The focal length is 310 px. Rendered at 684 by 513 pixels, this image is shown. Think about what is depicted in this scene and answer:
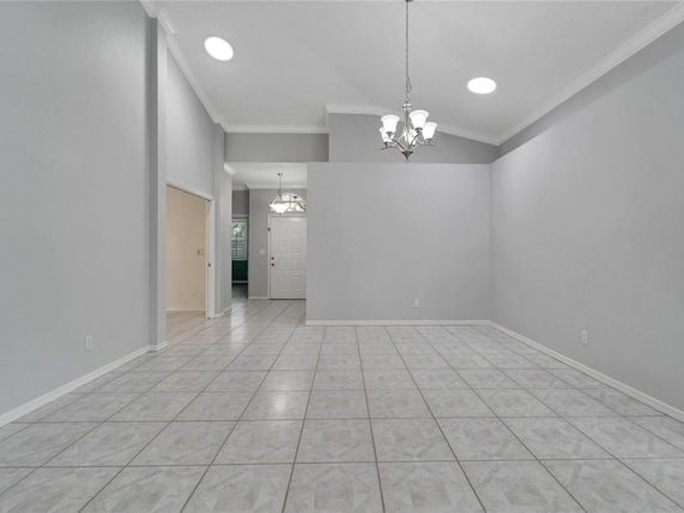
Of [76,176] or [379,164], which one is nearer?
[76,176]

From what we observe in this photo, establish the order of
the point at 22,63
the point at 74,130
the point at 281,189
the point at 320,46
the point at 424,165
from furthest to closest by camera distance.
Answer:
the point at 281,189 > the point at 424,165 > the point at 320,46 > the point at 74,130 > the point at 22,63

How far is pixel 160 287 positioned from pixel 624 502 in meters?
4.26

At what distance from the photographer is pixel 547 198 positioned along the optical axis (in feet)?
11.6

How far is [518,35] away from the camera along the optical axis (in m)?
3.15

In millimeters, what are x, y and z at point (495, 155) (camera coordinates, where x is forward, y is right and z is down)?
(5513, 2755, -1800)

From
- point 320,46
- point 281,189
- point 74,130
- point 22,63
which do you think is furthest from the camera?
point 281,189

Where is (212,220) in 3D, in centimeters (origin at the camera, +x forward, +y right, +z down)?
(575, -231, -64)

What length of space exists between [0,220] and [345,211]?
3719 mm

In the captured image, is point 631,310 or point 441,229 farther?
point 441,229

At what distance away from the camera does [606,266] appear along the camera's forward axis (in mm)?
2717

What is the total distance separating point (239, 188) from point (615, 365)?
859 centimetres

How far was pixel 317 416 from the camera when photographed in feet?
7.27

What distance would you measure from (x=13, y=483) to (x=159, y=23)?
175 inches

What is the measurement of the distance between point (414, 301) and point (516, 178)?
2305mm

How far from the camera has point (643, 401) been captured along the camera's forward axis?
2334mm

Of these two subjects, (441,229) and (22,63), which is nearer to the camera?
(22,63)

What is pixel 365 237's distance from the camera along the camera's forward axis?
16.5 ft

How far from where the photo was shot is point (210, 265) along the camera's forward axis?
227 inches

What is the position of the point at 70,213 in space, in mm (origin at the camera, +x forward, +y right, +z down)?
(2684, -2230, -354)

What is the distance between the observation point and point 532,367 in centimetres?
309

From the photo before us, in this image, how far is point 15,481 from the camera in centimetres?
163

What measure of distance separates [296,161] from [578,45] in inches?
176
